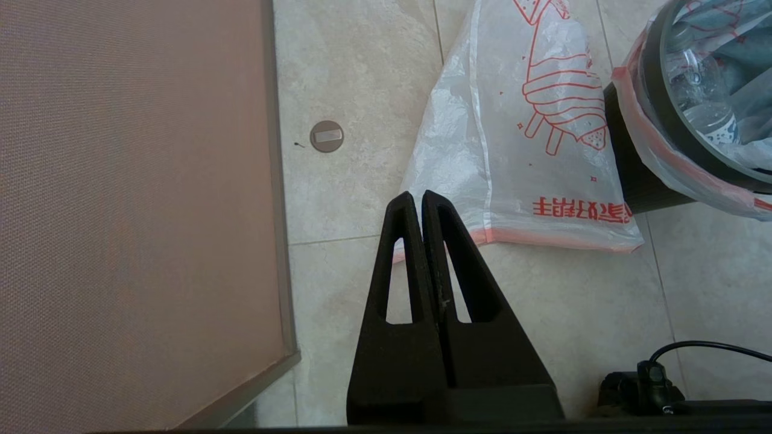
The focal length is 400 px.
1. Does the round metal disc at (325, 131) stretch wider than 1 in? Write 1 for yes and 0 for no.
1
